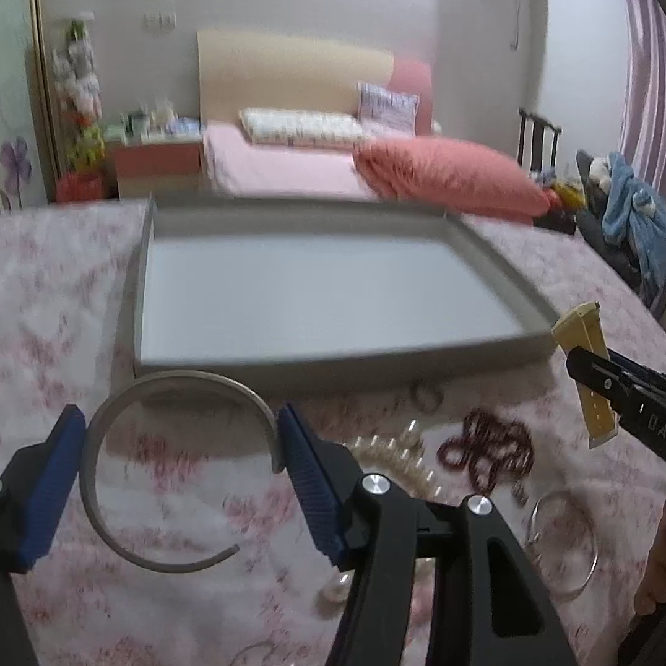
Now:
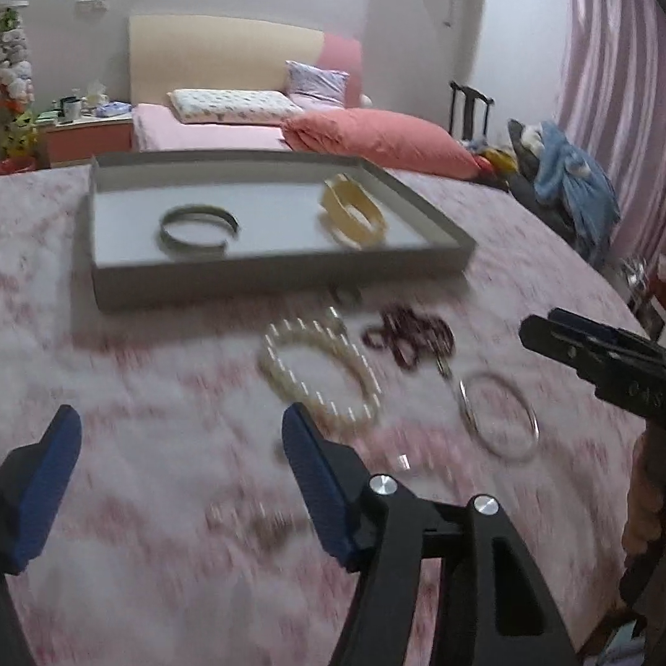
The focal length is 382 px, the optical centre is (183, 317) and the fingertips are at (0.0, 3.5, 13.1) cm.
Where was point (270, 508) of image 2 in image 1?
out of view
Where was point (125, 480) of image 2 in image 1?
[147, 619]
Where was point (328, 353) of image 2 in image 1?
[399, 476]
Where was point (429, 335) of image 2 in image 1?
[509, 447]
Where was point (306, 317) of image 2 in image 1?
[380, 430]
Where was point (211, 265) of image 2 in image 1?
[274, 367]
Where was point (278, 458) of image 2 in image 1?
[321, 608]
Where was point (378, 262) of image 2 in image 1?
[465, 356]
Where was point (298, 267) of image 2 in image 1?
[376, 365]
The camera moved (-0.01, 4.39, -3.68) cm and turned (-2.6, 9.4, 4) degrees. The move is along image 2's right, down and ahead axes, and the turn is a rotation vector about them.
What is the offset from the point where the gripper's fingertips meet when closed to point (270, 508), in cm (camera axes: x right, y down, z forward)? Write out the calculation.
Match in image 1: out of view, so can't triangulate
Estimated depth ~ 14.4 cm
Right of the camera ~ 3.7 cm
Down from the camera ~ 8.1 cm
From the fingertips = (right, down, depth) - fingertips = (3.7, 8.1, 14.4) - (0.0, 3.5, 13.1) = (3.7, 4.6, 1.3) cm
Between the fingers? no
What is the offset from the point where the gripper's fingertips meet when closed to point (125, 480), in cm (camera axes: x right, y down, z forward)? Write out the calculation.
Match in image 1: (147, 619)
Lens distortion: too large to triangulate
Estimated depth ~ 15.3 cm
Right of the camera ~ -2.5 cm
Down from the camera ~ 7.0 cm
From the fingertips = (right, down, depth) - fingertips = (-2.5, 7.0, 15.3) - (0.0, 3.5, 13.1) = (-2.5, 3.5, 2.2) cm
Between the fingers? no
